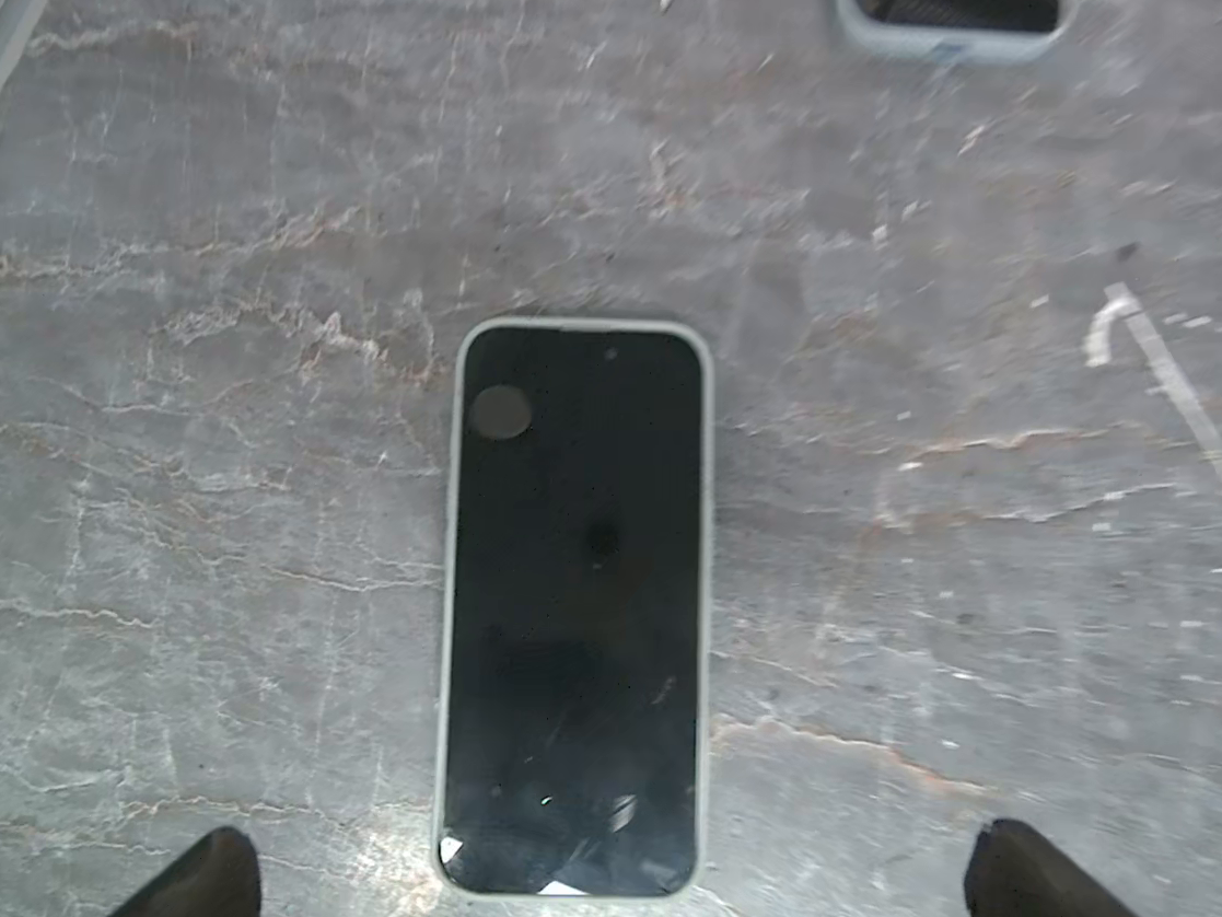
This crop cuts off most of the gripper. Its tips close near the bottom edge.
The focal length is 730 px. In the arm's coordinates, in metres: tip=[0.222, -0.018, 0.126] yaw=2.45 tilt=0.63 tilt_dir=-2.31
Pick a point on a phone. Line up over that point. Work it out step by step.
Phone: at (571, 734)
Going straight down, the gripper lands at: (599, 726)
Offset right in the picture: about -0.008 m
Offset up in the picture: about -0.001 m
Picture right, in the arm's axes = (cos(yaw), sin(yaw)) = (cos(2.45), sin(2.45)) = (-0.770, 0.638)
Picture up, in the arm's axes = (-sin(yaw), cos(yaw)) = (-0.638, -0.770)
Move = offset right * picture right + offset up * picture up = -0.008 * (-0.770, 0.638) + (-0.001) * (-0.638, -0.770) = (0.007, -0.004) m
Goal = tip + move = (0.222, -0.018) + (0.007, -0.004) = (0.229, -0.022) m
Length of the move = sqrt(0.007^2 + (-0.004)^2) = 0.008 m
Already lined up (within 0.02 m)? 0.008 < 0.02, so yes
